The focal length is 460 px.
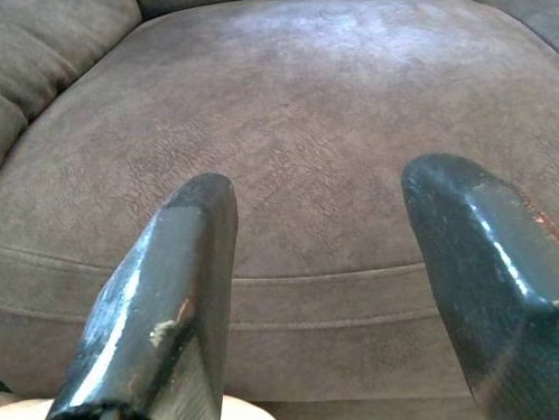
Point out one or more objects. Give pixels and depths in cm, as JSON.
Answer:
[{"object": "seat cushion", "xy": [304, 158], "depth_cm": 31.4}]

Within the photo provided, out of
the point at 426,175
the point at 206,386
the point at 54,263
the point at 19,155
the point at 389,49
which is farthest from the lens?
the point at 389,49

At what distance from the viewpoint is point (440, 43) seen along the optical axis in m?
0.403

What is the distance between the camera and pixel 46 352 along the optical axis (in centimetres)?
32.4

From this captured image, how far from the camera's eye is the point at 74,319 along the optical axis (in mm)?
311

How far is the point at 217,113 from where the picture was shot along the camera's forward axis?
1.134ft

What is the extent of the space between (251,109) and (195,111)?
0.045m

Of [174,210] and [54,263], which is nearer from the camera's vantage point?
[174,210]

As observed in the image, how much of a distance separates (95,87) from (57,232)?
16.7 cm

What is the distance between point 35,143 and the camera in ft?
1.164

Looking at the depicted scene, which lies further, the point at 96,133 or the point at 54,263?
the point at 96,133

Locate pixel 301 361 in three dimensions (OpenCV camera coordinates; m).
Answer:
(0.016, 0.110, 0.332)

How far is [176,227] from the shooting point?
0.068m

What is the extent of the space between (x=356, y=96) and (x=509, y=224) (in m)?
0.295

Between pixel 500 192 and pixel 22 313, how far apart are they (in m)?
0.327

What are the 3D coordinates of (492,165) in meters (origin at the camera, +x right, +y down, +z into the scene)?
(0.143, -0.030, 0.306)

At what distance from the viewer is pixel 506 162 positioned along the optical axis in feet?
1.007

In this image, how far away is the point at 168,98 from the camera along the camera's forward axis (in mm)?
369
